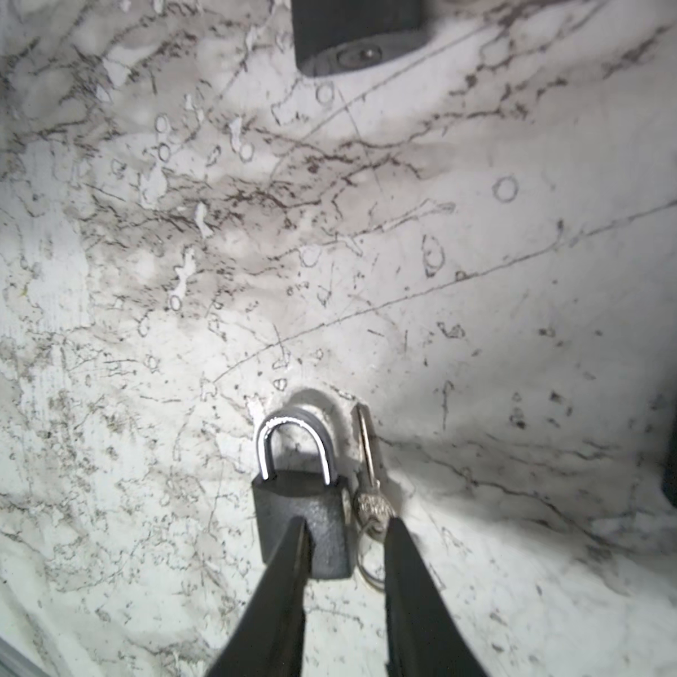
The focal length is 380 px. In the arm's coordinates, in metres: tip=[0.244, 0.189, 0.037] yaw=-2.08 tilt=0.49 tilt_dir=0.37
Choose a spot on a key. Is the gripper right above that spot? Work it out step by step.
Key: at (368, 468)
Going straight down, the gripper lands at: (376, 487)
Error right in the picture ≈ -0.002 m
Error up in the picture ≈ 0.006 m
Picture right, in the arm's axes = (cos(yaw), sin(yaw)) = (cos(-2.08), sin(-2.08)) = (-0.487, -0.873)
Picture up, in the arm's axes = (-sin(yaw), cos(yaw)) = (0.873, -0.487)
Move = error right * picture right + error up * picture up = -0.002 * (-0.487, -0.873) + 0.006 * (0.873, -0.487) = (0.006, -0.001) m
Goal = tip + move = (0.244, 0.189) + (0.006, -0.001) = (0.250, 0.188) m
Distance to move = sqrt(0.006^2 + (-0.001)^2) = 0.006 m
Lined up (within 0.02 m)? 0.006 < 0.02, so yes
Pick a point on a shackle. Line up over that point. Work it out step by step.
Shackle: at (292, 436)
Going straight down, the gripper lands at: (376, 487)
Error right in the picture ≈ -0.030 m
Error up in the picture ≈ 0.010 m
Picture right, in the arm's axes = (cos(yaw), sin(yaw)) = (cos(-2.08), sin(-2.08)) = (-0.487, -0.873)
Picture up, in the arm's axes = (-sin(yaw), cos(yaw)) = (0.873, -0.487)
Move = error right * picture right + error up * picture up = -0.030 * (-0.487, -0.873) + 0.010 * (0.873, -0.487) = (0.023, 0.021) m
Goal = tip + move = (0.244, 0.189) + (0.023, 0.021) = (0.267, 0.210) m
Distance to move = sqrt(0.023^2 + 0.021^2) = 0.031 m
Already lined up (within 0.02 m)? 0.031 >= 0.02, so no
